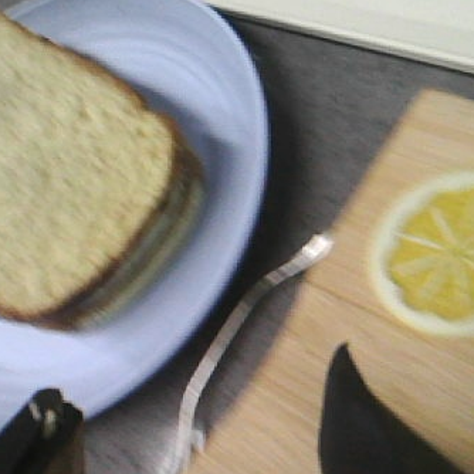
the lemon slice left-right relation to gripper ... right
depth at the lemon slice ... 22.8 centimetres
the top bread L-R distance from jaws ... 6.6 centimetres to the left
